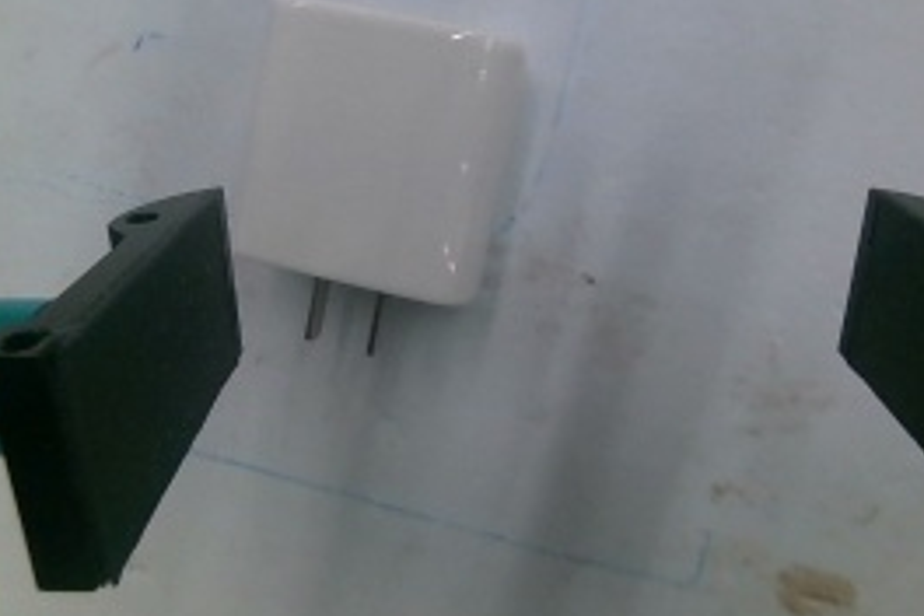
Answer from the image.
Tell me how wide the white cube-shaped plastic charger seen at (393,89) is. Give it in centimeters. 4.8
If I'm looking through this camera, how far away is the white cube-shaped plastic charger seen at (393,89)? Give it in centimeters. 13.8
